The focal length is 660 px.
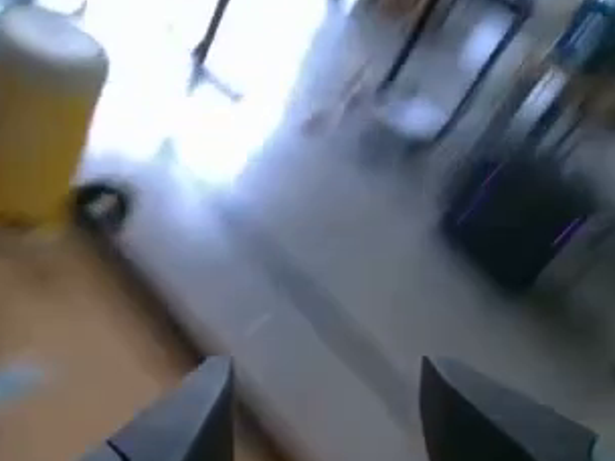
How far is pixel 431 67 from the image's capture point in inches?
154.27

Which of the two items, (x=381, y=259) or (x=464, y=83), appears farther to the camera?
(x=464, y=83)

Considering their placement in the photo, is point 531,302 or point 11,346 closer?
point 11,346

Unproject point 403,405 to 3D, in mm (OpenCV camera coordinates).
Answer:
(297, 546, 2030)

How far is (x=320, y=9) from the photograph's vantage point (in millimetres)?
4798

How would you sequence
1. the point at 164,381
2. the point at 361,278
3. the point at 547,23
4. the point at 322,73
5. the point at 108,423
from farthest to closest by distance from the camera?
the point at 322,73, the point at 547,23, the point at 361,278, the point at 164,381, the point at 108,423

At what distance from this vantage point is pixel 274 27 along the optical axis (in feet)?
13.94

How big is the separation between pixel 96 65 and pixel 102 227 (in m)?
0.19

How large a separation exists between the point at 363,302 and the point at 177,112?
119.9cm

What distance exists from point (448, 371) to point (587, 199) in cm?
272.6

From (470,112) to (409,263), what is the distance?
1249mm

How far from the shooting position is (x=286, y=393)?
5.992ft

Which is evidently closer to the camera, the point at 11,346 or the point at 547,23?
the point at 11,346

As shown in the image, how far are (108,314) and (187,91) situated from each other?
8.464 feet

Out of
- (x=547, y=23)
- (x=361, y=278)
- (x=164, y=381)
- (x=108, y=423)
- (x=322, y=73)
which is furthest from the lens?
(x=322, y=73)

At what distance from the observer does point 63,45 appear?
551mm

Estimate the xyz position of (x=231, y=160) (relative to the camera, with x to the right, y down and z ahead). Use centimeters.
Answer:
(-31.7, -28.7, 272.9)

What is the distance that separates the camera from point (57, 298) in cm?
61.5

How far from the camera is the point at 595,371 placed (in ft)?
8.98

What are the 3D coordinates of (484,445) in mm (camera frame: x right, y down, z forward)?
(22, 27, 80)

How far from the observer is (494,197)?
2.75 m

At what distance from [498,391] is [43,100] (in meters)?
0.54

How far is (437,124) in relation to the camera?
3716 millimetres
